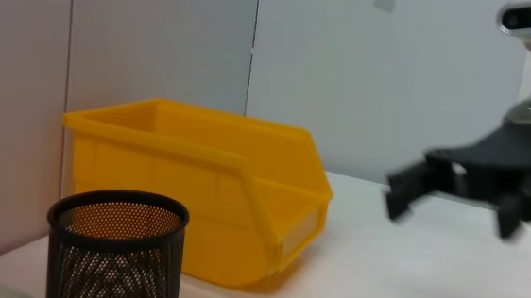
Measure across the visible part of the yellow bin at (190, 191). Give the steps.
Real span ≈ 24.0 cm
Edge pixels: (70, 166), (325, 220)
Span in pixels = √((325 − 70)² + (220 − 166)²) = 261 px
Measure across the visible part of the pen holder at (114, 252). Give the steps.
Real span ≈ 7.5 cm
Edge pixels: (47, 256), (182, 256)
Span in pixels = 182 − 47 = 135 px
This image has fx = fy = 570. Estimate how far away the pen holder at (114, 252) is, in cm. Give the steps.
Depth = focal length × real span ÷ span in pixels = 570 × 7.5 ÷ 135 = 31.7 cm
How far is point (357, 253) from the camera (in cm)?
59.0
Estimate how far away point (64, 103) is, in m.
0.540
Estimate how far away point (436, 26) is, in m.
0.822
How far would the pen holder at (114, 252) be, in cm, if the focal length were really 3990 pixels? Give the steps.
Depth = focal length × real span ÷ span in pixels = 3990 × 7.5 ÷ 135 = 221.7 cm
